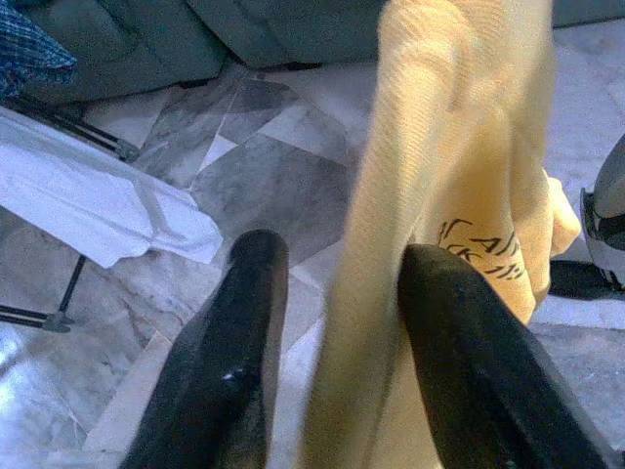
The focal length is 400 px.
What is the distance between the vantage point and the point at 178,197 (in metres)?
0.950

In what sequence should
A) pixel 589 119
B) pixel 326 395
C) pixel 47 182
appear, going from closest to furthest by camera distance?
pixel 326 395, pixel 47 182, pixel 589 119

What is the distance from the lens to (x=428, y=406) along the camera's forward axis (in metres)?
0.072

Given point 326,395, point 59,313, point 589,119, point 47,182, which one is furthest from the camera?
point 59,313

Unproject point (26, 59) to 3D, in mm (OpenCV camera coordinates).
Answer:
(-472, -285, 643)

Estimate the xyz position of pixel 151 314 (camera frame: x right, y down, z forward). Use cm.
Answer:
(-42.5, 21.0, 102.4)

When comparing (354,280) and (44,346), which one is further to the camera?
(44,346)

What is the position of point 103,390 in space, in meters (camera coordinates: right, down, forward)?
(-0.540, 0.399, 0.998)

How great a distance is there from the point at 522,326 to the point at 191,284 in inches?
39.85

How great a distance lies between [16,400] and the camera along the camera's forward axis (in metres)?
1.101

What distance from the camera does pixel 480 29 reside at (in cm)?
8.6

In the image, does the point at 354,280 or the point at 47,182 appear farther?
the point at 47,182

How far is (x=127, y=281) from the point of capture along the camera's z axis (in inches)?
43.20

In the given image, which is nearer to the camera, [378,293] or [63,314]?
[378,293]

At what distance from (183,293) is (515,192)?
97.7cm

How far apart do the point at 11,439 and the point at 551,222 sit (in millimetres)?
1389

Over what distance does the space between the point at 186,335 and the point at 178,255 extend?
105.7cm

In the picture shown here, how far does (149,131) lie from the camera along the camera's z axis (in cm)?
131.5

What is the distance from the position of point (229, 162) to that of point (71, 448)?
829 mm

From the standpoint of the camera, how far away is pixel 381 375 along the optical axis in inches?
3.08

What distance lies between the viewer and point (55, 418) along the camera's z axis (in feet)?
3.359

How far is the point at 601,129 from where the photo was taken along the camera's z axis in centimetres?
81.3

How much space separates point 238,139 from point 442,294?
44.62 inches
